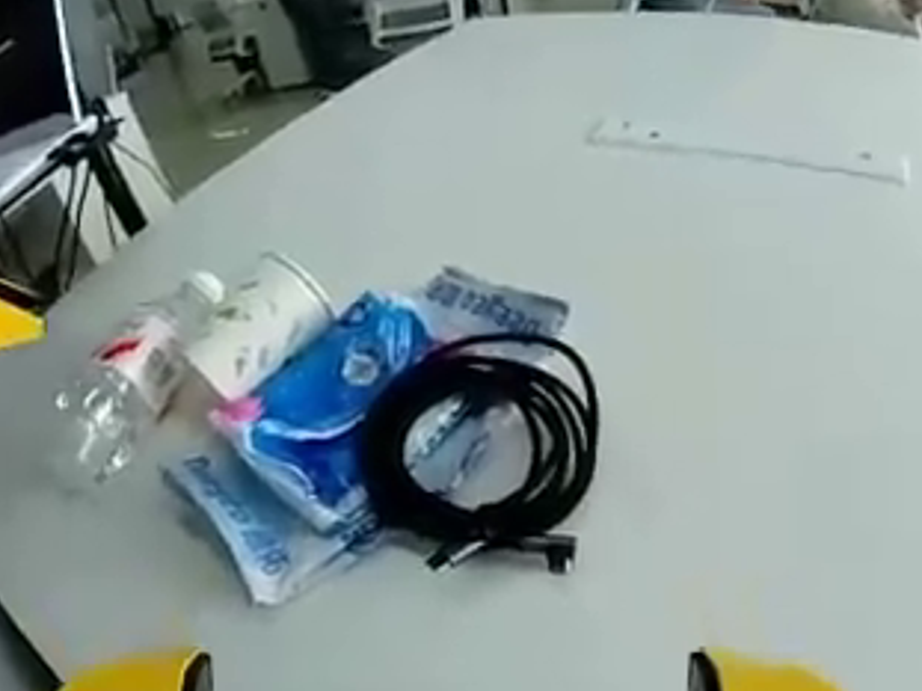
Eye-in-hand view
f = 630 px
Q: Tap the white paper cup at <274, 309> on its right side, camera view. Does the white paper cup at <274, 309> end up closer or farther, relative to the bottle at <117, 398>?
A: Closer.
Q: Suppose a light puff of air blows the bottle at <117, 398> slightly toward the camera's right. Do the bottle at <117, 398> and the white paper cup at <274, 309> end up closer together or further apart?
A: Closer together.
